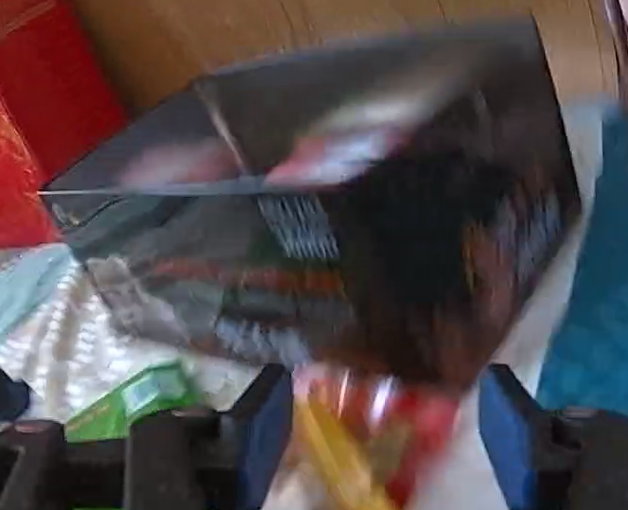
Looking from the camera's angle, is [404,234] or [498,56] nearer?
[404,234]

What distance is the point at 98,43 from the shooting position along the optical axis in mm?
526

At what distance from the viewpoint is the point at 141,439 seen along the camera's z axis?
91 mm

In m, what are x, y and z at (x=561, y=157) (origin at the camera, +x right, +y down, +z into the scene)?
(0.092, -0.036, 0.248)

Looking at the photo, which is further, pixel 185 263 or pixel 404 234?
pixel 185 263

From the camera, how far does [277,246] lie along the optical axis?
0.209 m

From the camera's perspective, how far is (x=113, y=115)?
539mm

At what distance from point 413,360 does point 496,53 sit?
0.106 m

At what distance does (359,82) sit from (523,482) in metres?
0.233

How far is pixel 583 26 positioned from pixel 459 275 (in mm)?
236

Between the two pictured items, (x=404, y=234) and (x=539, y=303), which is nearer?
(x=404, y=234)

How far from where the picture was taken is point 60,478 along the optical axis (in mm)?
85

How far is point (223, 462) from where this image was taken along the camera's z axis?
0.095 meters

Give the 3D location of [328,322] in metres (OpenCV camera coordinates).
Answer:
(0.004, 0.020, 0.214)

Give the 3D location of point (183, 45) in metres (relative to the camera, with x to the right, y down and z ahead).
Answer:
(-0.099, -0.153, 0.498)

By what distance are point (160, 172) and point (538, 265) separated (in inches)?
7.89

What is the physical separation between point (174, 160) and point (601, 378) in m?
0.251

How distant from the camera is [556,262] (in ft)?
0.792

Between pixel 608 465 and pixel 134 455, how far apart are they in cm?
6.0

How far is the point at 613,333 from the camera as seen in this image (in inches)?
7.56

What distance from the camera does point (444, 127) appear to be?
7.99 inches
